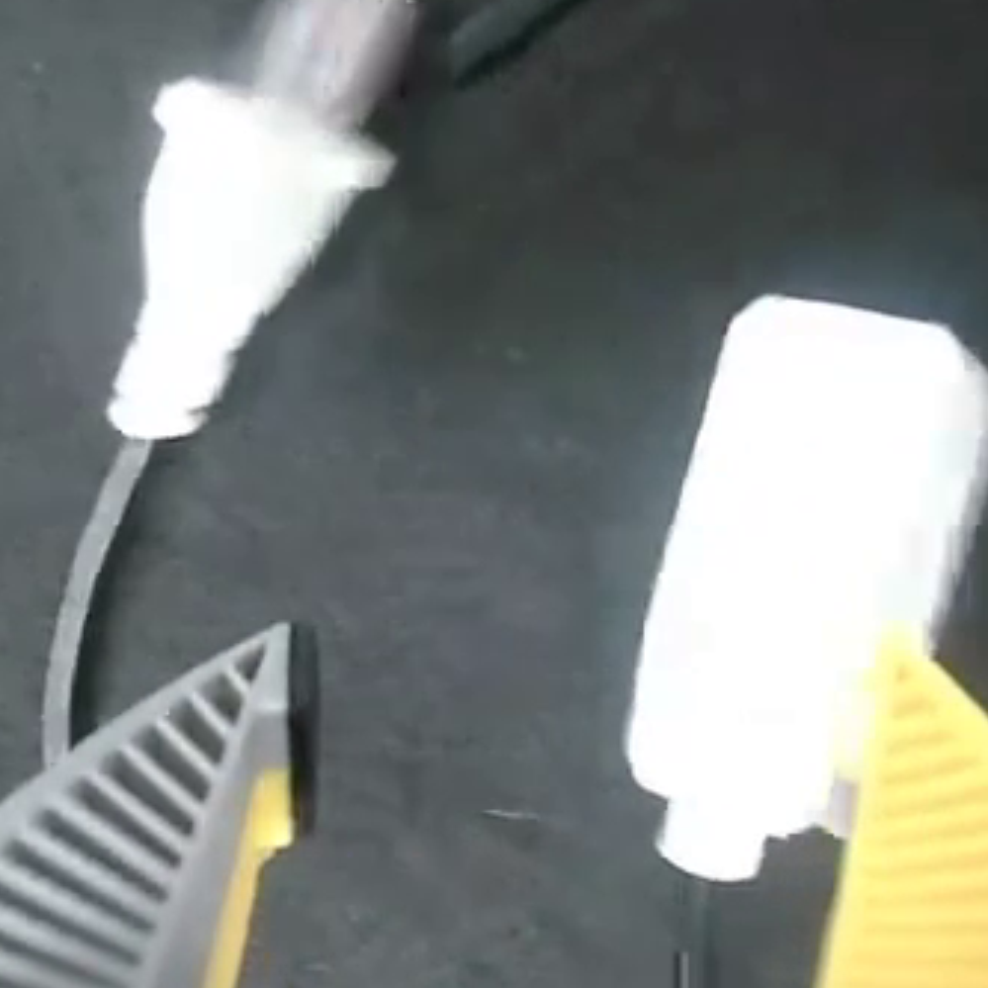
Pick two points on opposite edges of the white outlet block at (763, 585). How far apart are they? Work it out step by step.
Actual span ≈ 2.9 cm
Endpoints: (664, 557), (929, 632)
Apparent span = √((929 − 664)² + (632 − 557)²) = 275 px
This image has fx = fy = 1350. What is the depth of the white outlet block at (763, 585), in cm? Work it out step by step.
Depth = focal length × actual span / apparent span = 1350 × 2.9 / 275 = 14.2 cm
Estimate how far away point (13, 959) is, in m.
0.09
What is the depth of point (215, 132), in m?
0.14
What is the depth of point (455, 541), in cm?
15.9
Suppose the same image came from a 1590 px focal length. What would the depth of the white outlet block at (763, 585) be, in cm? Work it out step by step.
Depth = focal length × actual span / apparent span = 1590 × 2.9 / 275 = 16.8 cm
